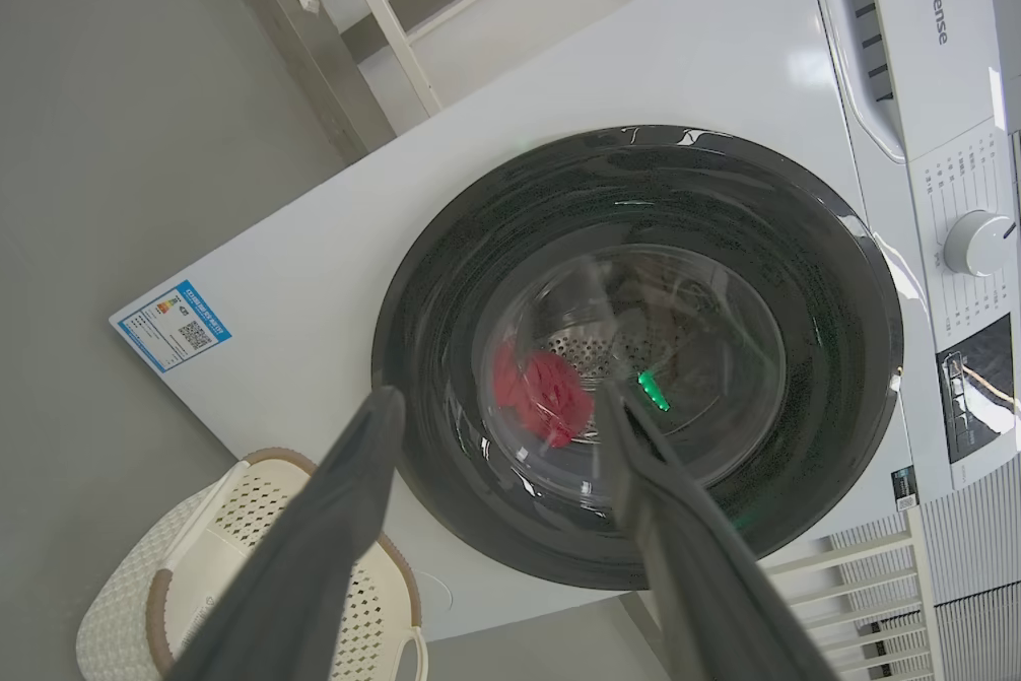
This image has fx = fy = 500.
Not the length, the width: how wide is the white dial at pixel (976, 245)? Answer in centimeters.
4.5 centimeters.
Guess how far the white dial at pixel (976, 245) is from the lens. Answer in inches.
14.9 inches.
